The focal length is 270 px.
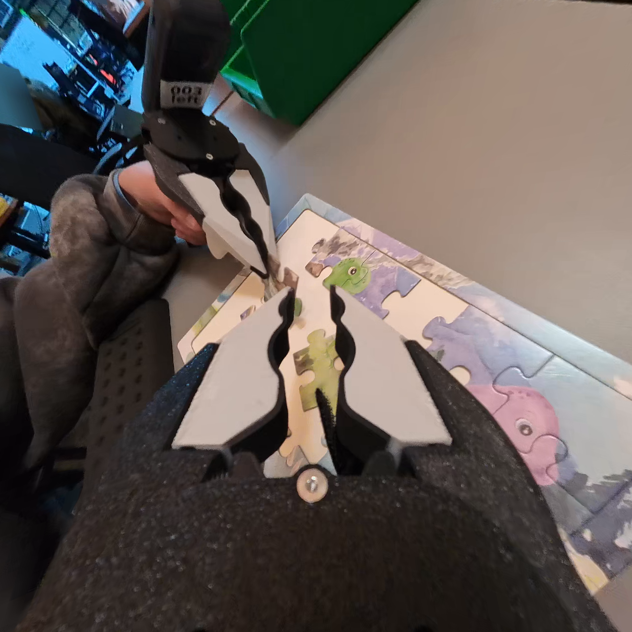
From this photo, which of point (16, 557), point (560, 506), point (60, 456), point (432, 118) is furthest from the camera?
point (60, 456)

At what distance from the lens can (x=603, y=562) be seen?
101 mm

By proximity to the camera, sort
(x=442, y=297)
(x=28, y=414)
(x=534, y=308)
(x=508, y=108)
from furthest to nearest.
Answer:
(x=28, y=414), (x=508, y=108), (x=442, y=297), (x=534, y=308)

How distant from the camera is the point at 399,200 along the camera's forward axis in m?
0.214

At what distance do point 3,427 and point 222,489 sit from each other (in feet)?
1.513

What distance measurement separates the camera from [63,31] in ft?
12.465

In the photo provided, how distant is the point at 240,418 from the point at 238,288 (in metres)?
0.226

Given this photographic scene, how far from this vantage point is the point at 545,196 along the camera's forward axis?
6.29 inches

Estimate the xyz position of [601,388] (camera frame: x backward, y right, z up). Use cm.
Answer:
(-11.9, 12.8, -3.3)

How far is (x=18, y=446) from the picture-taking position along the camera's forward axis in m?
0.339

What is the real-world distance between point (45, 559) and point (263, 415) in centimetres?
41.5

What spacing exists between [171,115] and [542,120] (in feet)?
0.918

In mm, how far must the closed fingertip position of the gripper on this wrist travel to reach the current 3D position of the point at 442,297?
84

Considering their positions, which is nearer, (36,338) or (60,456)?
(36,338)

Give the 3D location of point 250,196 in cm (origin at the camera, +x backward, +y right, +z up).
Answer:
(-23.5, -5.8, 10.7)

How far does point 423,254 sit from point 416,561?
0.176 metres

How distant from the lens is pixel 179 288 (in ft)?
1.112

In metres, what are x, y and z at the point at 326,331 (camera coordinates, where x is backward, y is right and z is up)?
(-0.204, 0.008, -0.012)

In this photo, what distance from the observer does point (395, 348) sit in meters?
0.091

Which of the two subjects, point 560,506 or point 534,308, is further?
point 534,308

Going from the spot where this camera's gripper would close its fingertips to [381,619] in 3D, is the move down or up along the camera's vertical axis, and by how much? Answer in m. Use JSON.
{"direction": "down", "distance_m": 0.058}

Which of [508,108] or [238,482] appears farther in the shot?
[508,108]

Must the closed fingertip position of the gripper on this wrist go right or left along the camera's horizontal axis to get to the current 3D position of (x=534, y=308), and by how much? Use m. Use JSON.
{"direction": "right", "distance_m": 0.118}

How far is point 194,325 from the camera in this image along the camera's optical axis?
11.50 inches

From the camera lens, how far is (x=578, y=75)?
0.176 m

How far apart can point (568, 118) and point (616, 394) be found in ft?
0.562

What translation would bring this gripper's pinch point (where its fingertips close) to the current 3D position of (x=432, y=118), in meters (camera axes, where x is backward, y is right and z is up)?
(-0.075, 0.101, 0.154)
